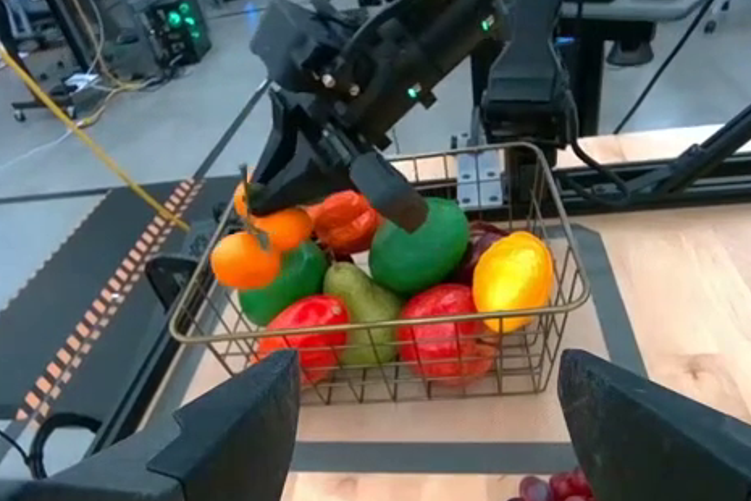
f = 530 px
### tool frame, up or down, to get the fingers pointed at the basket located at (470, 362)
It's down.

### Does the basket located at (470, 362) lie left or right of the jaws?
The basket located at (470, 362)? right.

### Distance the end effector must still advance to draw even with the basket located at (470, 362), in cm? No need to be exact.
Around 25 centimeters forward.

